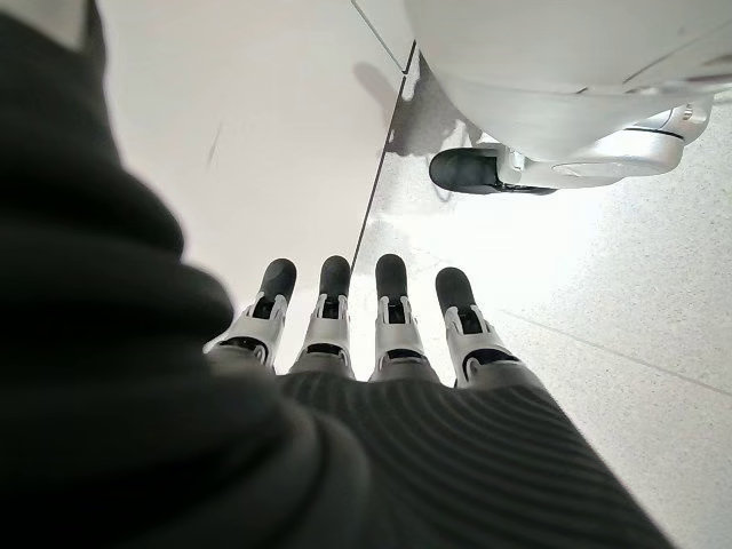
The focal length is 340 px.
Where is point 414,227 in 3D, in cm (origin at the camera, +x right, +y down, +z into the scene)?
(12.6, -8.0, 55.1)

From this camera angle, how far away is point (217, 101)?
0.190m

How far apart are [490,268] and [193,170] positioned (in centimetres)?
46.7

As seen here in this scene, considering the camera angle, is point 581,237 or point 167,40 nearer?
point 167,40

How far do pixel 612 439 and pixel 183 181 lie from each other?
2.247 feet

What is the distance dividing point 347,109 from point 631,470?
67.5cm

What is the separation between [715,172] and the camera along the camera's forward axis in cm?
41.7

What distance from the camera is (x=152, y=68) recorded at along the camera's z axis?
15.2 cm

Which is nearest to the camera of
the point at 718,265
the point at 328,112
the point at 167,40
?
the point at 167,40

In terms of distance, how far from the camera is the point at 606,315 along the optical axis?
49.4 cm

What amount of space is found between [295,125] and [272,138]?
2.9 centimetres

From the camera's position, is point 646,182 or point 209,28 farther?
point 646,182

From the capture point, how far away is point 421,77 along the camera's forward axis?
0.497 metres

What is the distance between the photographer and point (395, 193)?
54.8 cm

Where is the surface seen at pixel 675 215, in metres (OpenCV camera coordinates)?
(0.446, -0.080, 0.443)

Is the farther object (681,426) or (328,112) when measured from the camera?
(681,426)

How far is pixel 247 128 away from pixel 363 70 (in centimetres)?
18.0

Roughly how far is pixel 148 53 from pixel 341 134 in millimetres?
219

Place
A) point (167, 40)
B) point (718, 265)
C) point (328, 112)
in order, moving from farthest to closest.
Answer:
point (718, 265)
point (328, 112)
point (167, 40)

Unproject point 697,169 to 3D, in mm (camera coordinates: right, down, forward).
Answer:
(459, -135, 423)

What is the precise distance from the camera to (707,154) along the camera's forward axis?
41.6cm

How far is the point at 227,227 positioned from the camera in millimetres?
234

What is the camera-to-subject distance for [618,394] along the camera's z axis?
1.668 feet
